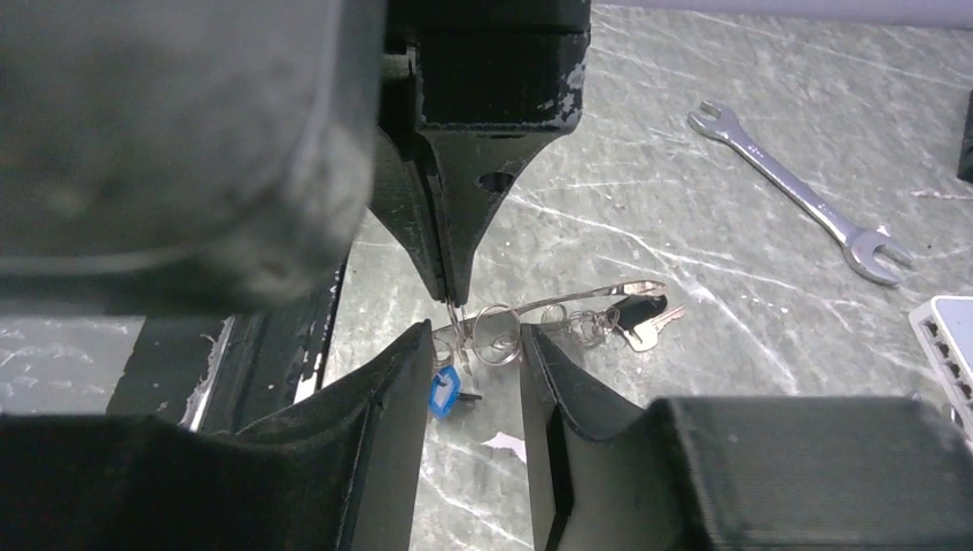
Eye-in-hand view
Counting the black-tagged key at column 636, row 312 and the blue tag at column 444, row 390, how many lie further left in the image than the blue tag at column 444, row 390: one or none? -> none
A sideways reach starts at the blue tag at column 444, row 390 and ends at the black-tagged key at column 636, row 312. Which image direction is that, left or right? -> right
